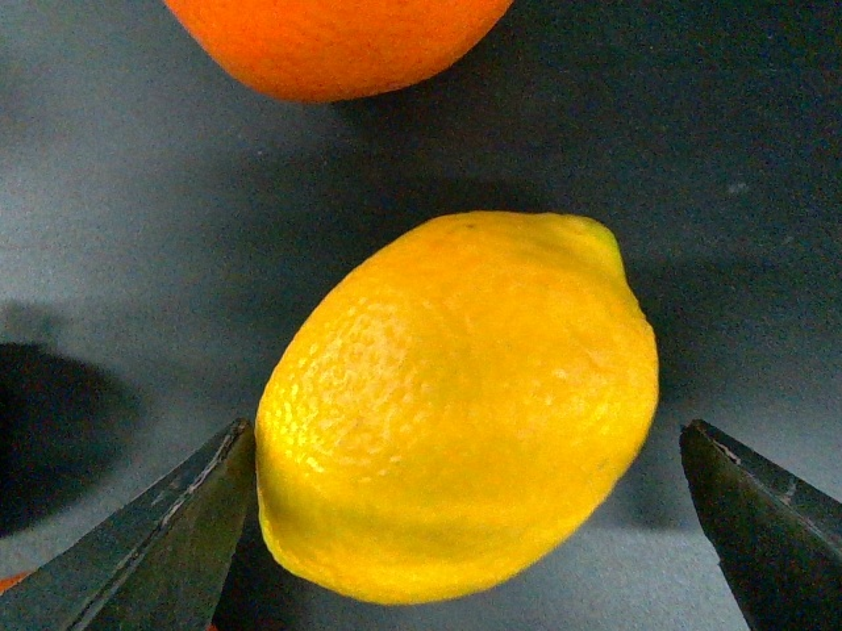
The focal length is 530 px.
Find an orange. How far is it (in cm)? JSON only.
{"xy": [334, 40], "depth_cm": 8.9}
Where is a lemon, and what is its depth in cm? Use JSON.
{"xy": [461, 409], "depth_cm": 7.7}
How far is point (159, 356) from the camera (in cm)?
15.0
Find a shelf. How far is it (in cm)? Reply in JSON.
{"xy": [120, 197], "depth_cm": 15.5}
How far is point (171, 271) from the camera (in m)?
0.151
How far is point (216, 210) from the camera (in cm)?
15.1
